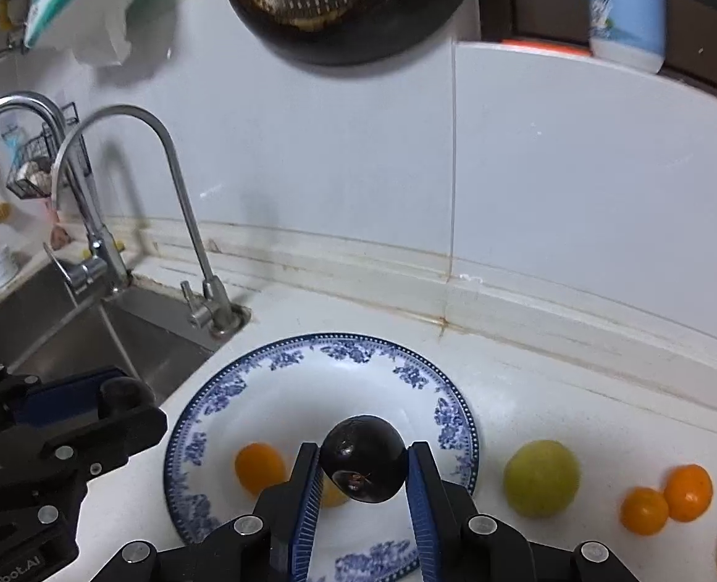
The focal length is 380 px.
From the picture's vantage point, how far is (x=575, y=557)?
5.3cm

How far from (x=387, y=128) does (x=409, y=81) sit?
0.045 m

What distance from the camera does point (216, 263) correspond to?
481mm

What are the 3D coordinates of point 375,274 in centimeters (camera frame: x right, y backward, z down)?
(1.6, -36.5, -1.5)

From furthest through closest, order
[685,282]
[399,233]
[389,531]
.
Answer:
[399,233], [685,282], [389,531]

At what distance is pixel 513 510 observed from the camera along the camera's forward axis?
0.192 metres

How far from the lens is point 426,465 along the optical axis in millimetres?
95

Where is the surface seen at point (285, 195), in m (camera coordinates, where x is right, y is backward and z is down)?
(-0.075, -0.386, -0.101)

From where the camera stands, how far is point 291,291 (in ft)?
1.375

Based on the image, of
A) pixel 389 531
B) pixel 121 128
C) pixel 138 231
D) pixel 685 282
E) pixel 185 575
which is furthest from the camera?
pixel 138 231

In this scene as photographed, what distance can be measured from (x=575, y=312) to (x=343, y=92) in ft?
0.873

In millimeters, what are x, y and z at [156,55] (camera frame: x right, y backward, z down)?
(-243, -355, -302)

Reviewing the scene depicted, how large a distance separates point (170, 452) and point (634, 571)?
32.7 centimetres

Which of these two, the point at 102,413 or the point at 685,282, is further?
the point at 685,282

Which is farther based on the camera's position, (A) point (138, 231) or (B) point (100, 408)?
(A) point (138, 231)

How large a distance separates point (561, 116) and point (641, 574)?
1.002ft

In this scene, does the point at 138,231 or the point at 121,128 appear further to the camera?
the point at 138,231

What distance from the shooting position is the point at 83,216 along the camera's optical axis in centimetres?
44.6

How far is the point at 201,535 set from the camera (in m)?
0.180

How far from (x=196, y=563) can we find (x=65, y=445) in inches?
3.07

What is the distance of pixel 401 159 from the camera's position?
30.3 cm

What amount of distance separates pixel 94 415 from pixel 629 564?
317 mm

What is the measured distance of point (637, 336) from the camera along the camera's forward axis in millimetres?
252
